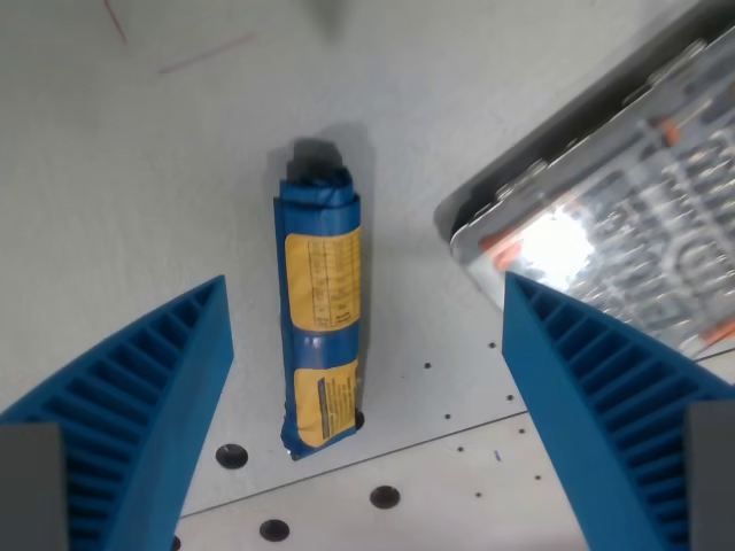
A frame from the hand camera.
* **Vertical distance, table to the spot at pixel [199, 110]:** 0 centimetres.
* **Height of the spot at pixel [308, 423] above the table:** 3 centimetres.
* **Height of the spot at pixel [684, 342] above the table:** 2 centimetres.
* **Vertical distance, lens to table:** 31 centimetres.
